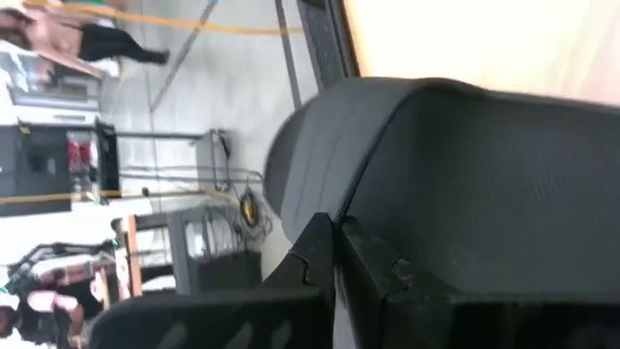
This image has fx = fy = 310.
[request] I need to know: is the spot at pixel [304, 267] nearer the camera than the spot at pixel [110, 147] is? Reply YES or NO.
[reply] YES.
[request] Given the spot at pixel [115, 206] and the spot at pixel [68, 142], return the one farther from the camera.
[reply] The spot at pixel [115, 206].
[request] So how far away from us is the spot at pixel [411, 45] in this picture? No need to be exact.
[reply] 0.4m.
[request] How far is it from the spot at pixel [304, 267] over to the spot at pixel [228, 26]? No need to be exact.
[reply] 2.9m.
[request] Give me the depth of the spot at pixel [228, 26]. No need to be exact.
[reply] 2.5m.
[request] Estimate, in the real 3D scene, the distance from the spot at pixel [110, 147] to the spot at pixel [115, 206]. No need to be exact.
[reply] 0.5m.
